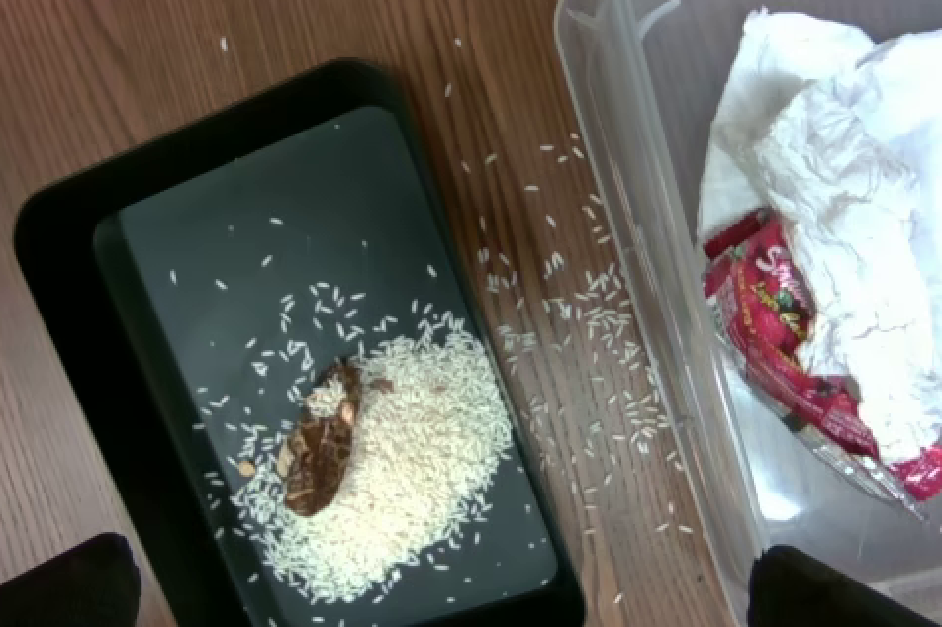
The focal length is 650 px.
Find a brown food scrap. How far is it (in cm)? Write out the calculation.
Pixel: (319, 444)
Opposite edges: (291, 507), (358, 373)
Span in the image = sqrt((358 - 291)^2 + (507 - 373)^2) = 150 px
Real span: about 6.8 cm
Depth = focal length * real span / span in the image = 650 * 6.8 / 150 = 29.5 cm
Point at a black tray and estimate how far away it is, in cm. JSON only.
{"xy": [301, 157], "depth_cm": 29.6}
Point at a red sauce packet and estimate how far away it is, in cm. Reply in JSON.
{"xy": [754, 285], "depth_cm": 26.1}
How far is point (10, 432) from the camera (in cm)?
33.7
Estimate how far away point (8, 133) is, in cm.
31.2
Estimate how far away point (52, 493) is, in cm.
34.0
